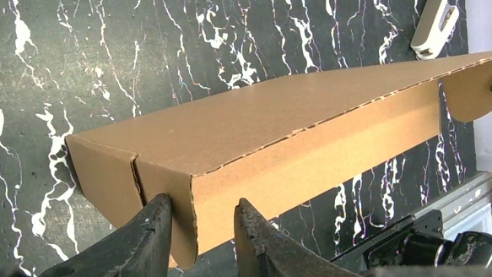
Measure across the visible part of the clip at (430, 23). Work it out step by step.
Real size ≈ 5.5 cm
Endpoints: (419, 18), (450, 32)
Size in pixels = sqrt((450 - 419)^2 + (32 - 18)^2) = 34 px
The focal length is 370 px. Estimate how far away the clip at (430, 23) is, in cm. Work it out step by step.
Distance = focal length * real size / size in pixels = 370 * 5.5 / 34 = 59.9 cm
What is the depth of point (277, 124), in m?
0.204
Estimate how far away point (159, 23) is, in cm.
36.3
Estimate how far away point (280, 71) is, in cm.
44.3
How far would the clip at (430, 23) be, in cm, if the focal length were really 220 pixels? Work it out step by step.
Distance = focal length * real size / size in pixels = 220 * 5.5 / 34 = 35.6 cm
